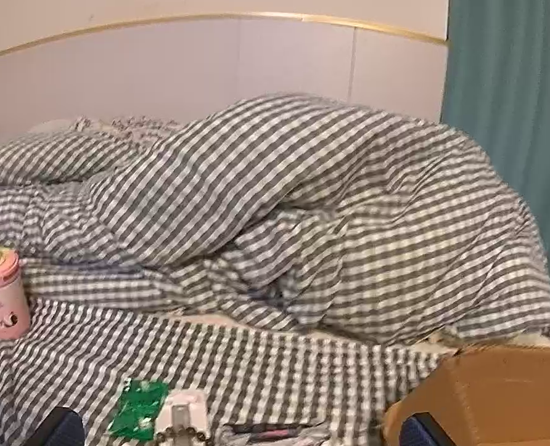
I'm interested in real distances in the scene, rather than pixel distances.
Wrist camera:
[INFO] direct distance point (x=117, y=329)–point (x=179, y=100): 104.1 centimetres
[INFO] point (x=514, y=149) distance to camera: 133.4 centimetres
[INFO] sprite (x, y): no sprite in view
